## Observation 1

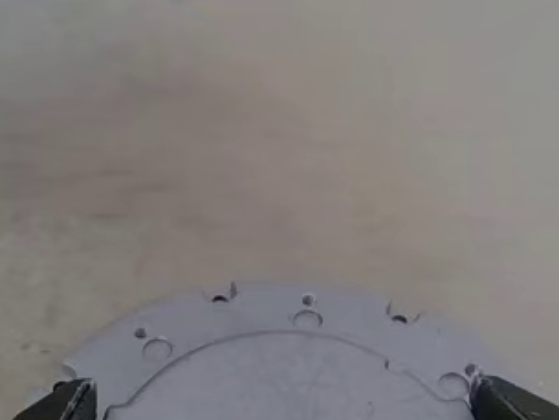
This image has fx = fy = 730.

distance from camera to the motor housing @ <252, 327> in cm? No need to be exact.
12 cm
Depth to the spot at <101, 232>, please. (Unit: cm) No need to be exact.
19 cm
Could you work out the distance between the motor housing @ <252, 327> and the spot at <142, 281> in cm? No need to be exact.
7 cm
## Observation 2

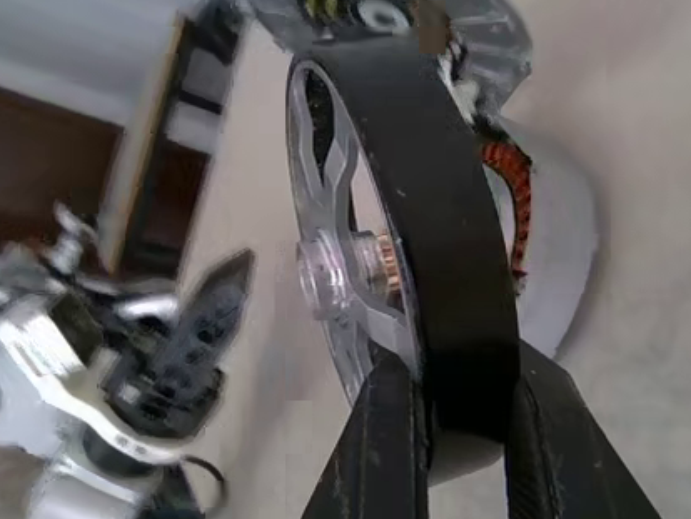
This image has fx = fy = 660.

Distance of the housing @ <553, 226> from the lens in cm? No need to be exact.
17 cm
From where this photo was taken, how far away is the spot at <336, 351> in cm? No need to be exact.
14 cm
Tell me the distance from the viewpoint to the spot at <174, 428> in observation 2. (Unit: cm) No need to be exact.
33 cm
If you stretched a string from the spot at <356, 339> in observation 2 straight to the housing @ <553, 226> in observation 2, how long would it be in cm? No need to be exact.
7 cm
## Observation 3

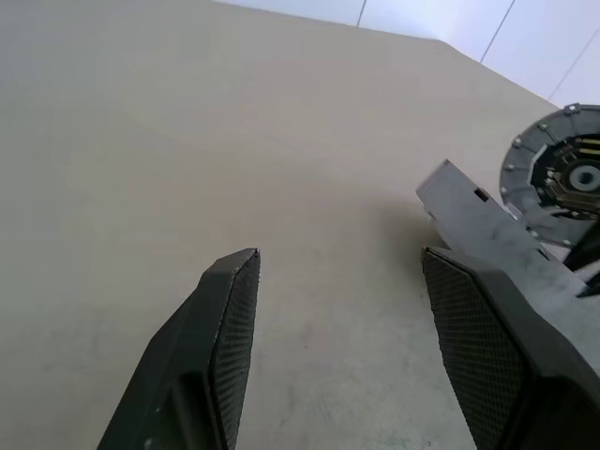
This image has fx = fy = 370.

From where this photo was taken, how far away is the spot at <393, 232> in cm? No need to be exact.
23 cm
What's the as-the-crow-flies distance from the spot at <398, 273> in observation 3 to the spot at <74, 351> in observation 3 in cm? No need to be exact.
16 cm
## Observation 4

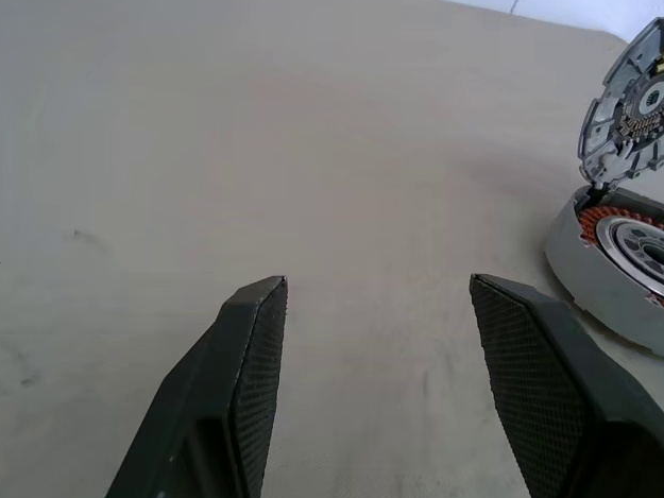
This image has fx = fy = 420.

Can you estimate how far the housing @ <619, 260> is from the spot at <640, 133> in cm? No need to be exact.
7 cm
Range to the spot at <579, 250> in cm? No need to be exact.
19 cm
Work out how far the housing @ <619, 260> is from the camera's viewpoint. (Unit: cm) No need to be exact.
18 cm
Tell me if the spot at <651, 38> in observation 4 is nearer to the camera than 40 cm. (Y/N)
Y
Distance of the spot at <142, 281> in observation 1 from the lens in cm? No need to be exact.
18 cm
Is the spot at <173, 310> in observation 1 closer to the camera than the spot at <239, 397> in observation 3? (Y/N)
N
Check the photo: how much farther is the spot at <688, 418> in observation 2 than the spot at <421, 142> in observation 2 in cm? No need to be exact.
6 cm
